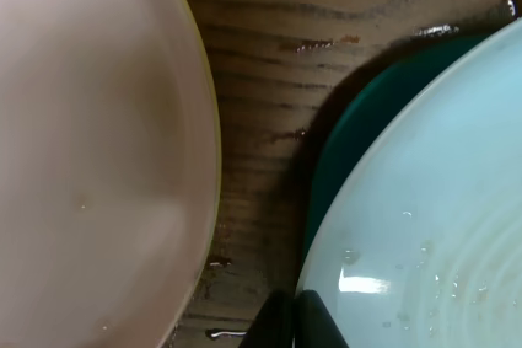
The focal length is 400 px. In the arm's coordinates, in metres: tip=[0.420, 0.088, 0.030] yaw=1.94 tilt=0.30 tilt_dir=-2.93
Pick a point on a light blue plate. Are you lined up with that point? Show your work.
Light blue plate: pixel (495, 271)
Spot straight below the gripper: (285, 251)
Gap right in the image ≈ 0.063 m
Gap up in the image ≈ -0.001 m
Image right, in the arm's axes = (cos(yaw), sin(yaw)) = (cos(1.94), sin(1.94)) = (-0.361, 0.933)
Image up, in the arm's axes = (-sin(yaw), cos(yaw)) = (-0.933, -0.361)
Move = gap right × image right + gap up × image up = 0.063 × (-0.361, 0.933) + (-0.001) × (-0.933, -0.361) = (-0.022, 0.059) m
Goal = tip + move = (0.420, 0.088) + (-0.022, 0.059) = (0.398, 0.147) m
Distance to move = √((-0.022)² + 0.059²) = 0.063 m
Lined up (within 0.02 m)? 0.063 ≥ 0.02, so no
